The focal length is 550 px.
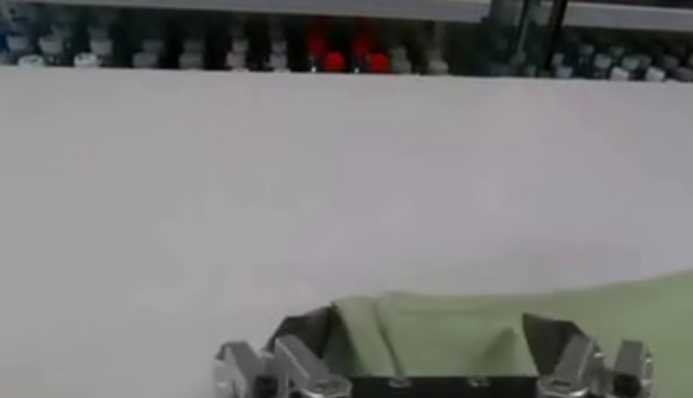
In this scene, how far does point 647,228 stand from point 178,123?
291 mm

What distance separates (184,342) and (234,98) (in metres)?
0.20

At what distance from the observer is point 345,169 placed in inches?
12.80

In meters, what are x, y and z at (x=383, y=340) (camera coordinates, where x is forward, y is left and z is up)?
(0.235, -0.016, -0.061)

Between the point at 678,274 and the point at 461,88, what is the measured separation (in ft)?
0.71

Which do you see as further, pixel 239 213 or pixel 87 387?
pixel 239 213

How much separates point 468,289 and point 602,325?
6.4 centimetres

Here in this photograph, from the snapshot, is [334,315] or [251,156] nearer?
[334,315]

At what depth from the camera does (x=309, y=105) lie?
0.38m

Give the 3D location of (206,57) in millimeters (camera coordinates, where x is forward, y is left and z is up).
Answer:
(975, 241, 247)

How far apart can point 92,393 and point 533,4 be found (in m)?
0.81

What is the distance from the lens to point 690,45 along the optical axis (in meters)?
1.21

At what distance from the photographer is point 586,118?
0.41 meters

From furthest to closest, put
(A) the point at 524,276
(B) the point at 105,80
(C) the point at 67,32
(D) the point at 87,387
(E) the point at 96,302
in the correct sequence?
(C) the point at 67,32 → (B) the point at 105,80 → (A) the point at 524,276 → (E) the point at 96,302 → (D) the point at 87,387

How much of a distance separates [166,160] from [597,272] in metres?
0.24

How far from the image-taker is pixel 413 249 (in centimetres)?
27.5

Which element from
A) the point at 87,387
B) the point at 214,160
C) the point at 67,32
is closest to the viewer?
the point at 87,387

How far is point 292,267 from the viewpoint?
259 mm

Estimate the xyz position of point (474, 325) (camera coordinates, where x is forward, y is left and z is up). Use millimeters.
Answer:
(236, -57, -55)

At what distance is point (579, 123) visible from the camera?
39.9cm

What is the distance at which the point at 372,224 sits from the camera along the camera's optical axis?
28.8 centimetres

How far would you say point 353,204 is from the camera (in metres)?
0.30

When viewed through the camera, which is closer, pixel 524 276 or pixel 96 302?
pixel 96 302
